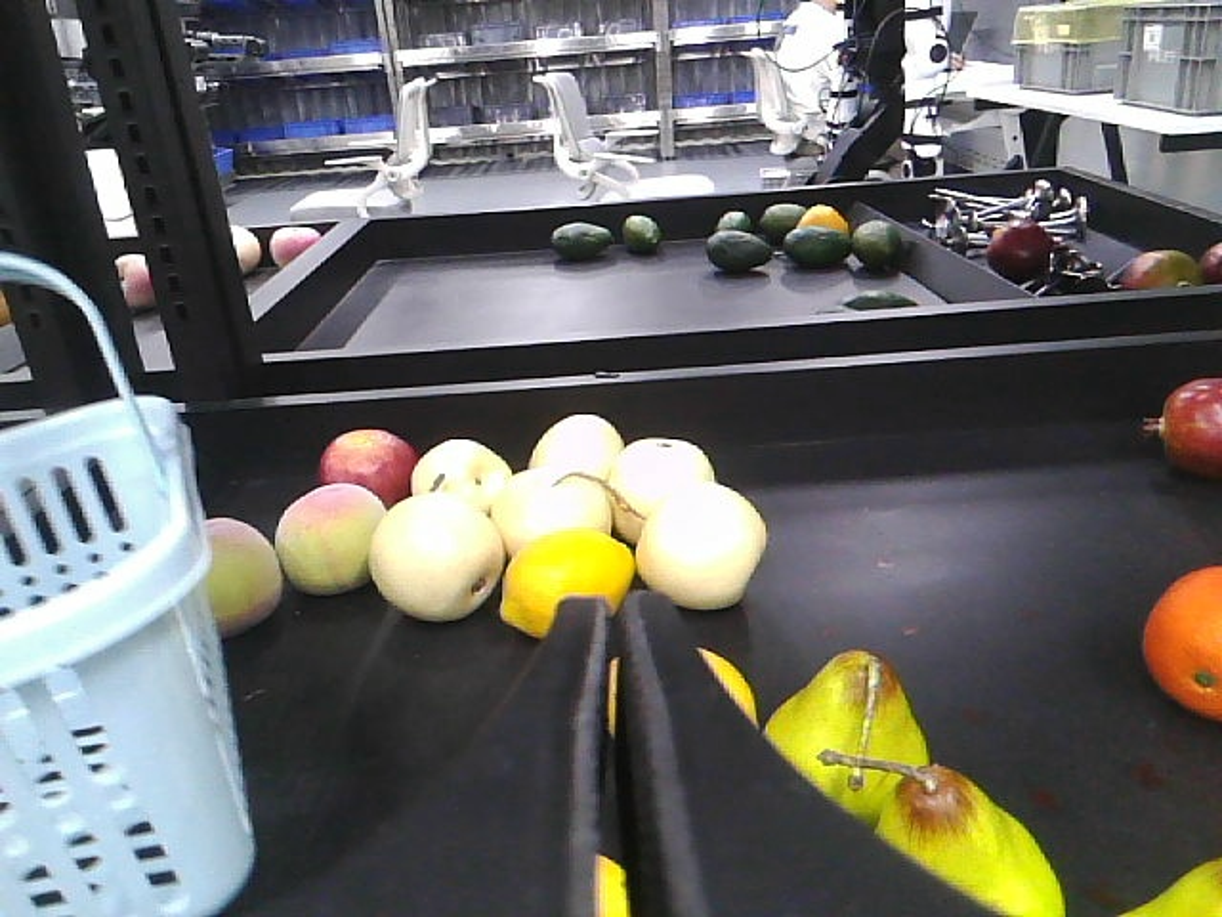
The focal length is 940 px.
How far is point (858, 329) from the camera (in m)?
0.913
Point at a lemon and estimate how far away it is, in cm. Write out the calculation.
Location: (569, 562)
Edge pixels: (503, 600), (630, 553)
Span in the image = √((630 - 503)² + (600 - 553)²) = 135 px
Actual span ≈ 8.6 cm
Depth = focal length × actual span / span in the image = 940 × 8.6 / 135 = 59.9 cm
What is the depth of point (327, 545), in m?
0.642
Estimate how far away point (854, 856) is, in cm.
6.6
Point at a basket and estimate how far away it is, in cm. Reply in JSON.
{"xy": [125, 822], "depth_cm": 34.1}
